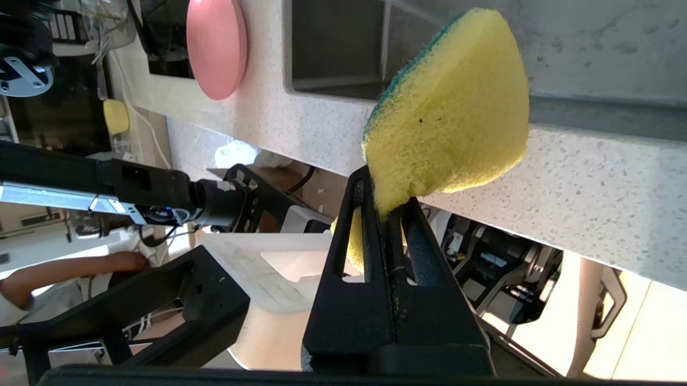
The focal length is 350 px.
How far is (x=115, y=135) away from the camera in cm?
130.7

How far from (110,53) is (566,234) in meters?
1.400

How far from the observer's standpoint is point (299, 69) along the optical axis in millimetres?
552

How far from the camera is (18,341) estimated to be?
252 mm

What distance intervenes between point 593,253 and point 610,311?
2.589 feet

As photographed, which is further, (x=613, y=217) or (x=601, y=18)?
(x=601, y=18)

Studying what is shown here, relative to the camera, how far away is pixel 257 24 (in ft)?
1.833

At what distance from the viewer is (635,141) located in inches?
9.97

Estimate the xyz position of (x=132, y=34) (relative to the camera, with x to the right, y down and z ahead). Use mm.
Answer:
(-608, -455, 986)

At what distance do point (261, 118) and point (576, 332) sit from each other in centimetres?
96.7

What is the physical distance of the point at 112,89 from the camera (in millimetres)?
1241

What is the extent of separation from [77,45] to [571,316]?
1641mm

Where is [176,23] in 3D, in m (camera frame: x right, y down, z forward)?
(-0.444, -0.448, 0.910)

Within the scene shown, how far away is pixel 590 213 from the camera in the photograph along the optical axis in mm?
281

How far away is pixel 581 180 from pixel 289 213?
1.435 feet

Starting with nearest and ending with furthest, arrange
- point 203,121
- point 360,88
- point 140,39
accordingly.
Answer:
point 360,88
point 203,121
point 140,39

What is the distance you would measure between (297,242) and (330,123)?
16.7 cm

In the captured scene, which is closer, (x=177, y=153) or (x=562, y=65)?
(x=562, y=65)

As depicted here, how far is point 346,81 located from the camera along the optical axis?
0.612 metres

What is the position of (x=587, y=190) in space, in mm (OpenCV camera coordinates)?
(197, -2, 279)

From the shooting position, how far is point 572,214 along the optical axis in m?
0.291

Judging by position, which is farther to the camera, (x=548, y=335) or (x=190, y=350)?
(x=548, y=335)

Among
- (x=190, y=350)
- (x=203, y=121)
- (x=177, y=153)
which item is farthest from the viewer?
(x=177, y=153)
